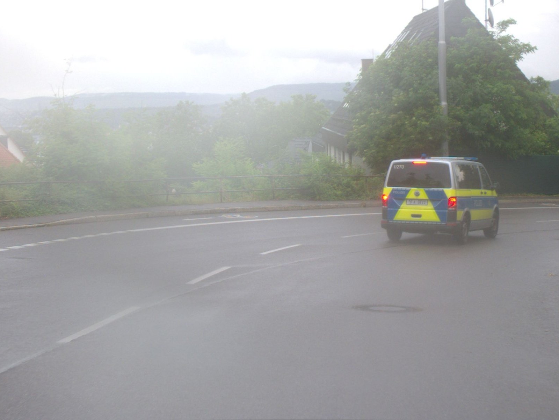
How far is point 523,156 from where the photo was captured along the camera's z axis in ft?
166

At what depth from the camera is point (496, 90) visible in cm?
4811

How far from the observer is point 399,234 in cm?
2712

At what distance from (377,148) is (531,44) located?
875 cm

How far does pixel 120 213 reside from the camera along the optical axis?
32746 mm

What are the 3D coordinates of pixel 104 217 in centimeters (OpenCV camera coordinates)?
(-462, 19, 3158)

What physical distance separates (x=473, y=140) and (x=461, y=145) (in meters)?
0.72

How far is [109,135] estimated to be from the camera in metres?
33.4

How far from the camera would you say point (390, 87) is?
162 feet

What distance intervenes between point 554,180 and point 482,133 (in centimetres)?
671

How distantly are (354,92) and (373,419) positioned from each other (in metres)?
43.4

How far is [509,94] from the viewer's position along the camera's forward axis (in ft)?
156

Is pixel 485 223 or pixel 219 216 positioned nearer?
pixel 485 223

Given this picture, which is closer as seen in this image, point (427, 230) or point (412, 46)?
point (427, 230)

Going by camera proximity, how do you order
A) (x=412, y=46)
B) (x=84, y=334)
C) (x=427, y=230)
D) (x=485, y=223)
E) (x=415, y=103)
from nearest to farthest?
(x=84, y=334), (x=427, y=230), (x=485, y=223), (x=415, y=103), (x=412, y=46)

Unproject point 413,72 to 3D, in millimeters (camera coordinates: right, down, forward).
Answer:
(5544, -5649, 49475)

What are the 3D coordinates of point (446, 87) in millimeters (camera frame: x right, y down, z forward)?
(6620, -4824, 47436)

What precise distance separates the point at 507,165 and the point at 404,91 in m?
5.51

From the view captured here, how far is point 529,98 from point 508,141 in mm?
2164

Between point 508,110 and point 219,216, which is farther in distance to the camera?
point 508,110

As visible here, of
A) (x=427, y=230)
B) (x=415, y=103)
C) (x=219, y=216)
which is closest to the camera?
(x=427, y=230)

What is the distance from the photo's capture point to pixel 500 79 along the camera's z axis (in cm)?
4989

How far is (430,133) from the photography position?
151ft
